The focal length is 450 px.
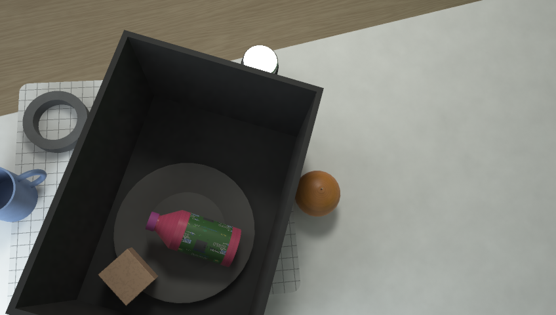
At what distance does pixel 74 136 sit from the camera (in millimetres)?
795

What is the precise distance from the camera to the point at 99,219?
29.26 inches

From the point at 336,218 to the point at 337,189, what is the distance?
0.076 meters

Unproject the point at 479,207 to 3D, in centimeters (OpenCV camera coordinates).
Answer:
(38.6, 9.6, 85.5)

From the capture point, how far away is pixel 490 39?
955 mm

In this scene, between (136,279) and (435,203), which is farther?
(435,203)

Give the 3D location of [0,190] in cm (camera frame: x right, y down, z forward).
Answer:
(-48.3, 5.8, 77.8)

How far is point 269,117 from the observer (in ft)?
2.616

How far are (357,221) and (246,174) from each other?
0.223m

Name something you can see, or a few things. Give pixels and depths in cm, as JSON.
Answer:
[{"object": "mug", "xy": [20, 195], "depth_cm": 72.3}, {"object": "plate", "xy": [195, 197], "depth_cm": 80.3}, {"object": "bottle", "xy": [197, 235], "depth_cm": 70.7}]

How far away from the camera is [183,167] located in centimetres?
80.3

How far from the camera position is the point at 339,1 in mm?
1737

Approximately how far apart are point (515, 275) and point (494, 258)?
4.9 centimetres

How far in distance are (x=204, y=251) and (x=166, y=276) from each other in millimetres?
101

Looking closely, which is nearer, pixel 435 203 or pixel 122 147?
pixel 122 147

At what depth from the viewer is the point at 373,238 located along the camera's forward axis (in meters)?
0.821

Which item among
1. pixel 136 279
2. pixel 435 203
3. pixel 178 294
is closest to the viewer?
pixel 136 279

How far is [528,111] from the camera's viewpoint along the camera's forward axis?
0.919m
